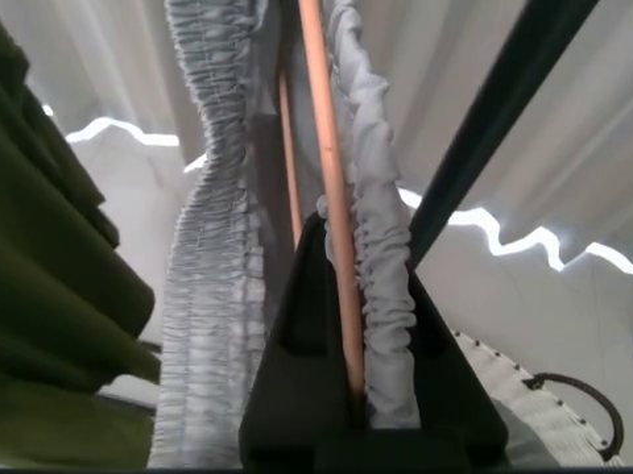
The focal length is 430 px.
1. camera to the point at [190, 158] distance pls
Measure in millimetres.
About 1354 mm
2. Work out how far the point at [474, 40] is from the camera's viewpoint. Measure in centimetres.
About 84.3 cm
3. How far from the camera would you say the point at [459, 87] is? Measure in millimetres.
About 943 mm
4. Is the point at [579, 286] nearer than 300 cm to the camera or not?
Yep
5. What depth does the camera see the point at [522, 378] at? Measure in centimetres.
About 67.8 cm
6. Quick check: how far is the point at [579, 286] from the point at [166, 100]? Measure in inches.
About 54.5 in
